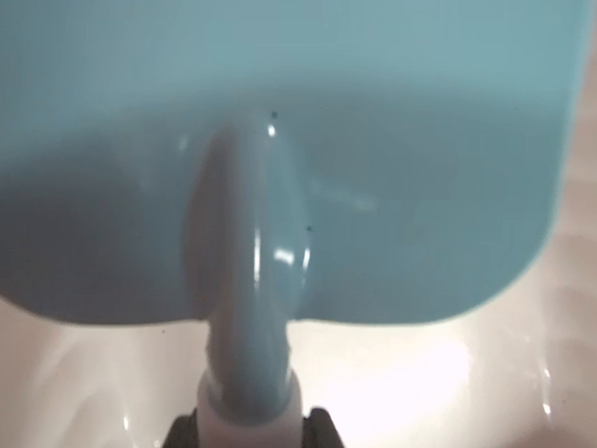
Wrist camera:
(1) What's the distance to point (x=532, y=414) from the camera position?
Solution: 16.5 cm.
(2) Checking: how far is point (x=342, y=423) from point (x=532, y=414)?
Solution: 6.1 cm.
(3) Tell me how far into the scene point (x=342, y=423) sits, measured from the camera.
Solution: 15.8 cm.
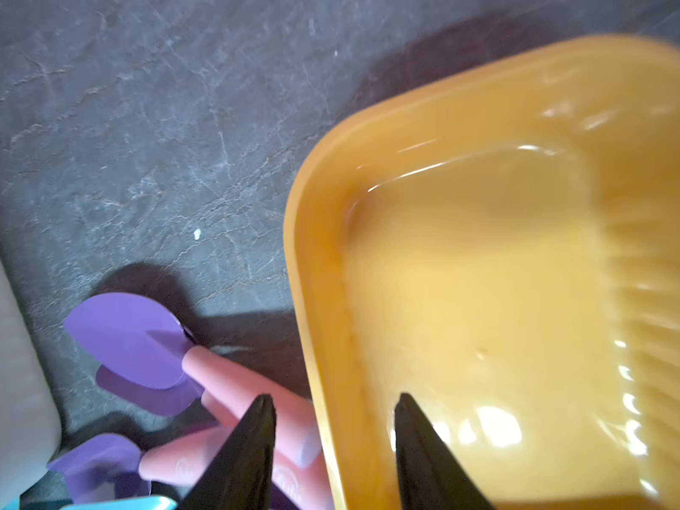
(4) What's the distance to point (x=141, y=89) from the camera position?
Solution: 21.2 cm.
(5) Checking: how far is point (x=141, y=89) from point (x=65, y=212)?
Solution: 11.6 cm.
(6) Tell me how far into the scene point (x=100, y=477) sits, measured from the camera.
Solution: 23.0 cm.
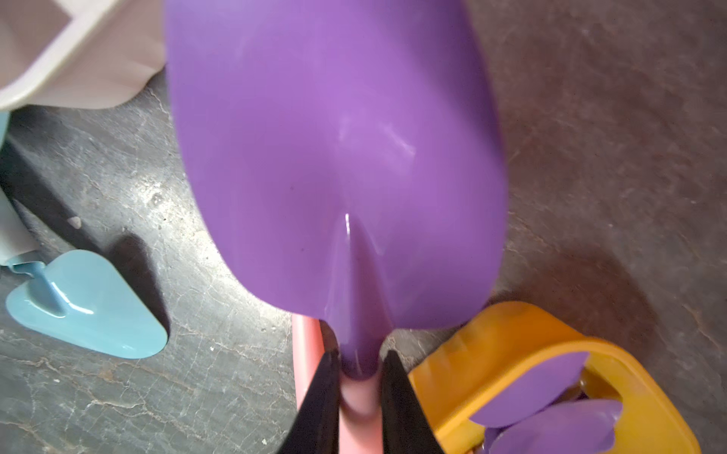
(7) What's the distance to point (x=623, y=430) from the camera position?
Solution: 19.3 cm.
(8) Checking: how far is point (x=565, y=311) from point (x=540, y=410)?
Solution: 7.4 cm.
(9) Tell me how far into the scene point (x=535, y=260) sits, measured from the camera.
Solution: 19.7 cm.
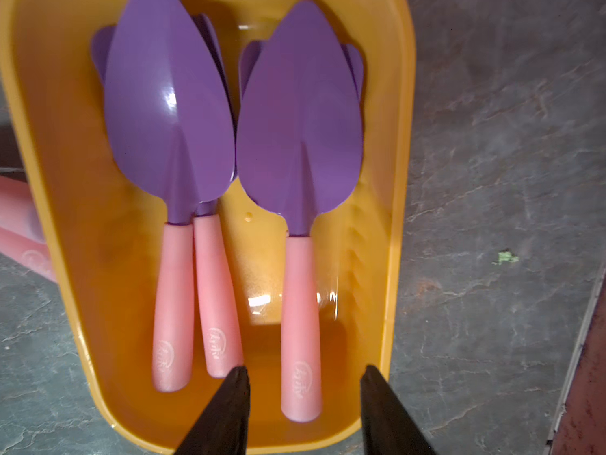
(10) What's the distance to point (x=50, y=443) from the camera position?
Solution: 24.1 cm.
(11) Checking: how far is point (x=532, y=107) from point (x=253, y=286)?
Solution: 22.4 cm.
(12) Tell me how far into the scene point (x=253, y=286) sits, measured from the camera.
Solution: 20.5 cm.
